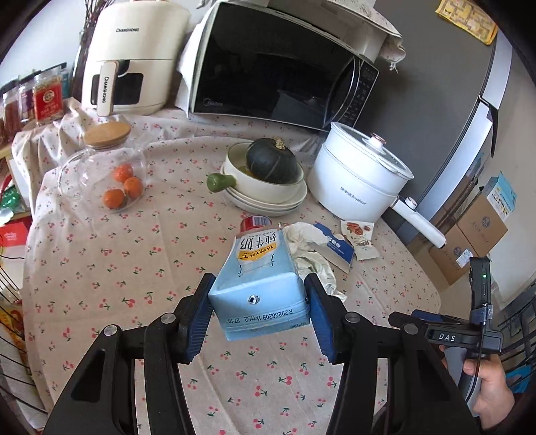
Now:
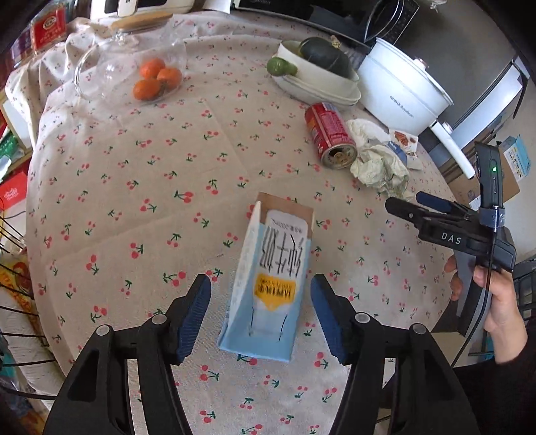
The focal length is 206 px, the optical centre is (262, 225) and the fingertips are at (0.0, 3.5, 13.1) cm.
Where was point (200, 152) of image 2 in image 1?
[145, 266]
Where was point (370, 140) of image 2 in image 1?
[309, 243]
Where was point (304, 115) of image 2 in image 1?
[240, 228]
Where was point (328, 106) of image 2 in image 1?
[258, 221]
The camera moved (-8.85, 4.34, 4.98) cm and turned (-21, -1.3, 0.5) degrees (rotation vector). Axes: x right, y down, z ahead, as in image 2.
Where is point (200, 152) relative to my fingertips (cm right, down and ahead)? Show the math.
Match in image 1: (145, 266)
Lens distortion: too large to triangulate
Estimated depth ≈ 20.1 cm
Right of the camera ≈ -6.5 cm
Down from the camera ≈ -7.7 cm
From the fingertips = (right, down, depth) - fingertips = (-6.5, -7.7, 20.1) - (0.0, 3.5, 13.1) = (-6.5, -11.2, 7.0) cm
Between the fingers? no
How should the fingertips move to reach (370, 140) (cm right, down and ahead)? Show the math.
Match in image 1: (309, 243)
Lens distortion: too large to triangulate
Estimated depth ≈ 25.9 cm
Right of the camera ≈ 16.3 cm
Down from the camera ≈ -12.9 cm
From the fingertips = (right, down, depth) - fingertips = (16.3, -12.9, 25.9) - (0.0, 3.5, 13.1) = (16.3, -16.4, 12.8) cm
Between the fingers? no
